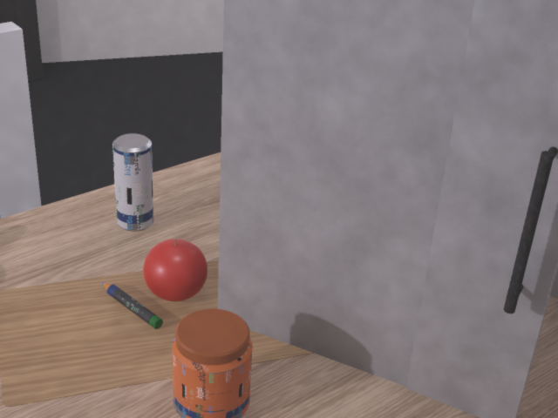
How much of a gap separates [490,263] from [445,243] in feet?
0.156

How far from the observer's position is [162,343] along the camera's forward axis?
3.304 ft

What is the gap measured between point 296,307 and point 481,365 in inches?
8.72

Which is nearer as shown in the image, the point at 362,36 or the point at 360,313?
the point at 362,36

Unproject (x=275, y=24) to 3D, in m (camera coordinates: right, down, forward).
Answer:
(-0.004, -0.181, 0.831)

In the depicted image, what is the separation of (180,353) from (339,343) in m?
0.207

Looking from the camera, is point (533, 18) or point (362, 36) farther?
point (362, 36)

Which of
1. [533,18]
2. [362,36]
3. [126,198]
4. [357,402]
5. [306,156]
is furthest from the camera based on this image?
[126,198]

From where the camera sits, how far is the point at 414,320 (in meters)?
0.919

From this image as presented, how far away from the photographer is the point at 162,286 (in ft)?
3.404

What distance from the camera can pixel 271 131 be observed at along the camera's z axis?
0.890m

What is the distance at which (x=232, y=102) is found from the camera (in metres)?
0.896

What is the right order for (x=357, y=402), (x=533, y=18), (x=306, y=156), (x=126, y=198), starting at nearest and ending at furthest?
(x=533, y=18), (x=306, y=156), (x=357, y=402), (x=126, y=198)

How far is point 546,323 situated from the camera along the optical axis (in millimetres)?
1082

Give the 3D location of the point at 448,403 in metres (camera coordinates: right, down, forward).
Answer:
(0.188, 0.216, 0.939)

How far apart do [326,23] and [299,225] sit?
0.234 metres

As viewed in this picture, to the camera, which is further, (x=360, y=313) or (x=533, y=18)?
(x=360, y=313)

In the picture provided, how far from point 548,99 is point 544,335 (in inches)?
16.77

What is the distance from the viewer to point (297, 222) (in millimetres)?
929

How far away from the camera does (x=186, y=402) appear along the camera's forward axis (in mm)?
882

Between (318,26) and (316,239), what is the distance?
239mm

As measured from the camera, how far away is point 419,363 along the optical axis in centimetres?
93.4

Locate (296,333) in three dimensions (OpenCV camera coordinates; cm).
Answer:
(2.0, 14.9, 100.6)
